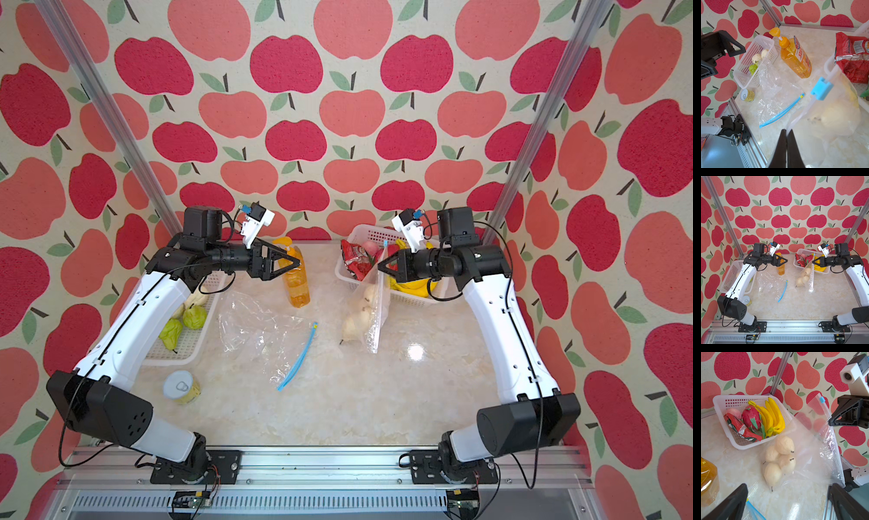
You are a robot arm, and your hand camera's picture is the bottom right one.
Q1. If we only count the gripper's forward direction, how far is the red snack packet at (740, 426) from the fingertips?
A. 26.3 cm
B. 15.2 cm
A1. A. 26.3 cm

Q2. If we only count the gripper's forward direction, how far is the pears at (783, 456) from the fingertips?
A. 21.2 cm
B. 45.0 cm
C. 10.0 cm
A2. A. 21.2 cm

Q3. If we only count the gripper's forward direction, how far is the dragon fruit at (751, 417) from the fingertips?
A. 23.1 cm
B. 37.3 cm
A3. B. 37.3 cm

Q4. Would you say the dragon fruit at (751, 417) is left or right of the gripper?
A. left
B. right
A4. A. left

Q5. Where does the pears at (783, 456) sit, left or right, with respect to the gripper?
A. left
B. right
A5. A. left

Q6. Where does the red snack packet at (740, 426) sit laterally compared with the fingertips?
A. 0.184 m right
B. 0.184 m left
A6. B. 0.184 m left

